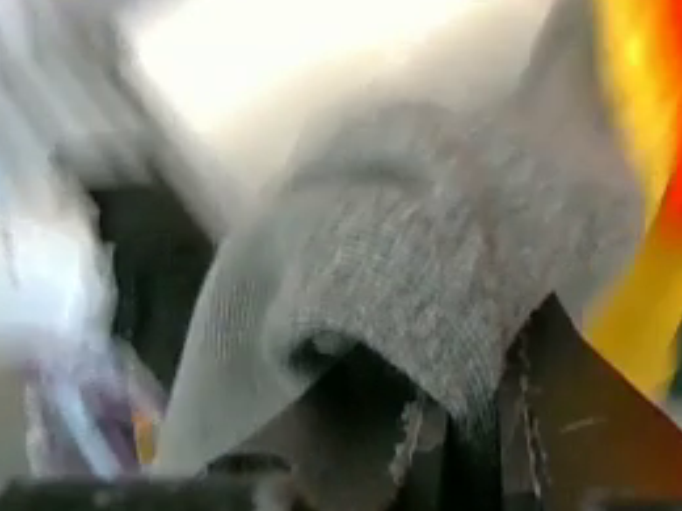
Q1. the depth at point (53, 428) in inches?
A1. Along the camera's viewing axis, point (53, 428) is 19.0 inches out.

Q2. Distance between point (53, 428) and point (334, 43) please
I need it in inches.
A2. Measured in 3D, the distance from point (53, 428) to point (334, 43) is 13.7 inches.

Q3. Given 7.7 inches, is point (121, 459) nearer the camera than that? Answer yes or no.
A3. No

Q4. What is the distance between the camera and point (35, 95) in inches?
A4. In camera coordinates, point (35, 95) has a depth of 29.9 inches.

Q5. Measure point (271, 142) to point (72, 336), straight line. I need it in inches.
A5. A straight line from point (271, 142) to point (72, 336) would be 9.8 inches long.

Q6. Is the camera closer to point (334, 43) than to point (114, 362)? Answer yes or no.
A6. No

Q7. If I drew a straight line from point (35, 95) to point (114, 362), how long would it be in inches?
A7. Point (35, 95) and point (114, 362) are 13.9 inches apart.

